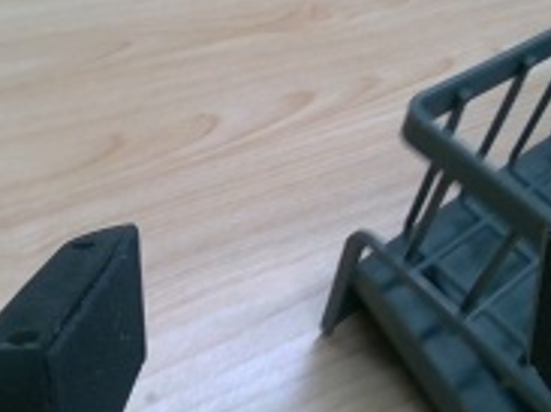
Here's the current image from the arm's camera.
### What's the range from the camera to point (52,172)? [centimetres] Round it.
26 centimetres

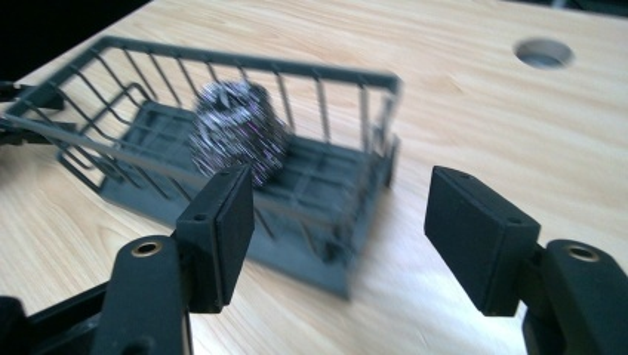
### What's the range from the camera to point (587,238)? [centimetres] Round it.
20 centimetres

